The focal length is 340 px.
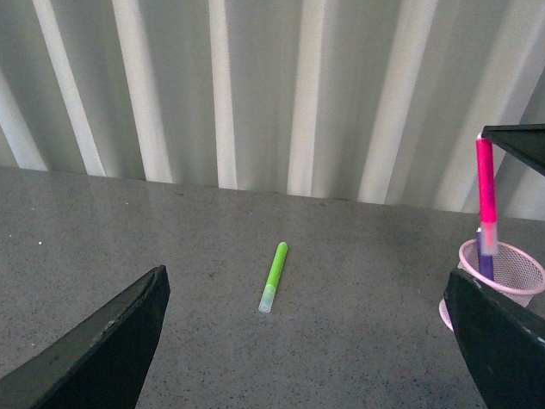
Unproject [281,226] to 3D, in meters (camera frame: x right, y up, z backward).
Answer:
(0.017, -0.039, -0.600)

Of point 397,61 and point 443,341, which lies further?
point 397,61

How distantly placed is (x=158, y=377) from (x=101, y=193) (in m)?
0.442

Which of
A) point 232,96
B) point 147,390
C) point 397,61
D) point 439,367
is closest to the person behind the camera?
point 147,390

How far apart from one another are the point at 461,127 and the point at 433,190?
138 millimetres

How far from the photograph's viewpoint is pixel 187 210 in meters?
0.634

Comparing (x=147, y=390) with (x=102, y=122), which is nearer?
(x=147, y=390)

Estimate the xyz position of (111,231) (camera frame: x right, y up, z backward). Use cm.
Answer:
(-26.8, -4.4, -57.1)

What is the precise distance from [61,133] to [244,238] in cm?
48.1

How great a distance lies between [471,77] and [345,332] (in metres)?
0.469

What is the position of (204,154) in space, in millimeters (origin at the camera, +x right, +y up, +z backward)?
(-141, 104, -718)

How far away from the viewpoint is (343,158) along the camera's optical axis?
671mm

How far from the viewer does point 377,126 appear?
2.013 ft

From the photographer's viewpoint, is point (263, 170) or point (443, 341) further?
point (263, 170)

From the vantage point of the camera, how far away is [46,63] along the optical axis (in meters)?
0.638

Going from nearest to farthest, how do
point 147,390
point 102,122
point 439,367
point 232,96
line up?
point 147,390, point 439,367, point 232,96, point 102,122

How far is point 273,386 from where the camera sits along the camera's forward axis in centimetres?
35.1

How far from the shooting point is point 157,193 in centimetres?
68.7

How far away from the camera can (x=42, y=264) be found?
496mm

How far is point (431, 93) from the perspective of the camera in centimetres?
57.3

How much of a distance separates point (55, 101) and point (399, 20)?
65.0cm

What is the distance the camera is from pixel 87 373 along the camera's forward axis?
6.3 cm

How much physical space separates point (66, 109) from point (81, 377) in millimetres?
758
